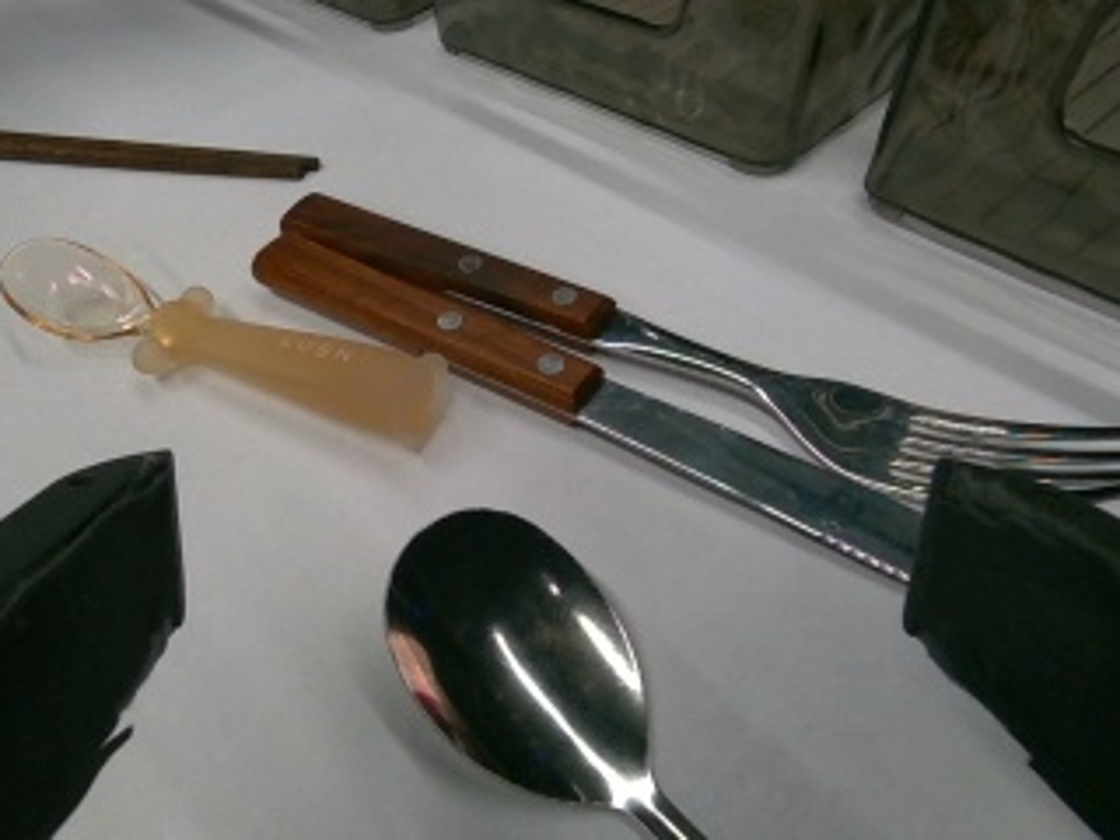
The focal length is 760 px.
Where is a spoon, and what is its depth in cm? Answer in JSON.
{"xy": [512, 656], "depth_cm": 11.8}
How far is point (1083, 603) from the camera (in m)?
0.064
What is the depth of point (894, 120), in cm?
17.8
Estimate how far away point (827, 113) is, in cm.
20.8
